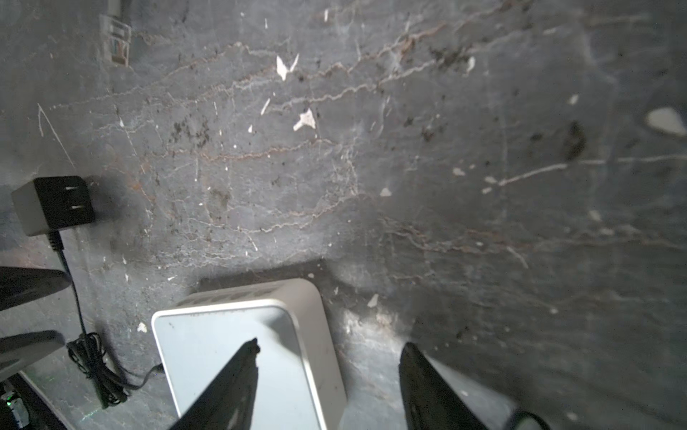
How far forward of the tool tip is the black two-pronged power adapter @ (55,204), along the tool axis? Ignoring sideways offset, the black two-pronged power adapter @ (55,204) is ahead of the fingertips along the gripper's axis by 4 inches.
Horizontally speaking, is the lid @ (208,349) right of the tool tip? No.
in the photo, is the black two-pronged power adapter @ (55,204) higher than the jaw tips Yes.
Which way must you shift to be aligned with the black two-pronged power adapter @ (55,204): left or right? To grasp the black two-pronged power adapter @ (55,204), the jaws have to slide left.
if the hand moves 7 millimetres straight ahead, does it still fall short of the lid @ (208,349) Yes.
